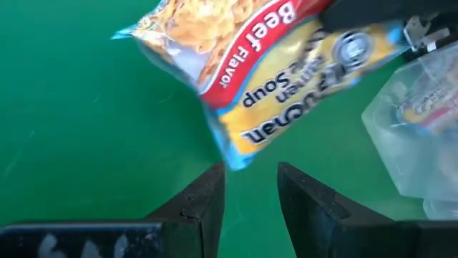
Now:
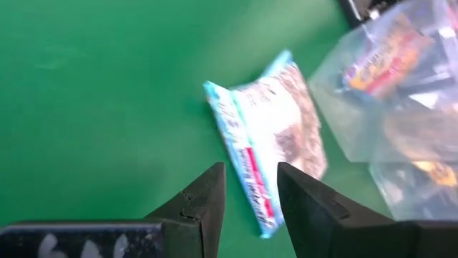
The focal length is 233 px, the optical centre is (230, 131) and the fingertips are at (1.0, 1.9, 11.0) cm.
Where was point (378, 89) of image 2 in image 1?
[434, 123]
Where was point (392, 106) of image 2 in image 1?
[451, 142]
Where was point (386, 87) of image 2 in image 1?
[444, 122]
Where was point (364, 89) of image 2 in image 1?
[419, 122]
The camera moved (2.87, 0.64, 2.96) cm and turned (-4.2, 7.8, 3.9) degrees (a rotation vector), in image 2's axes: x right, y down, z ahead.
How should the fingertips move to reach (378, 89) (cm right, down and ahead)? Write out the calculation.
Match in image 1: (434, 123)
Lens distortion: small
Without the rotation = (434, 123) rotated by (4.2, -7.8, -3.9) degrees = (383, 96)
Parallax in y = 96 - 89 = 7 px, too small to triangulate
Depth by eye ~ 28.3 cm
Right of the camera = (x - centre x) * depth / focal length = (378 - 230) * 28.3 / 233 = 18.0 cm
Down from the camera = (y - centre y) * depth / focal length = (89 - 131) * 28.3 / 233 = -5.1 cm
From the fingertips = (right, down, depth) - fingertips = (18.0, -5.1, 28.3) - (1.0, 1.9, 11.0) = (17.0, -7.0, 17.3) cm
Is that point where the fingertips would close? no
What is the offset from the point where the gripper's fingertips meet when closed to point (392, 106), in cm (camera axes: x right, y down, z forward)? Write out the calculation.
Match in image 1: (451, 142)
Lens distortion: small
Without the rotation = (451, 142) rotated by (4.2, -7.8, -3.9) degrees = (397, 112)
Parallax in y = 112 - 106 = 6 px, too small to triangulate
Depth by eye ~ 27.8 cm
Right of the camera ~ 19.6 cm
Down from the camera ~ -3.0 cm
From the fingertips = (right, down, depth) - fingertips = (19.6, -3.0, 27.8) - (1.0, 1.9, 11.0) = (18.6, -4.9, 16.8) cm
Is that point where the fingertips would close? no
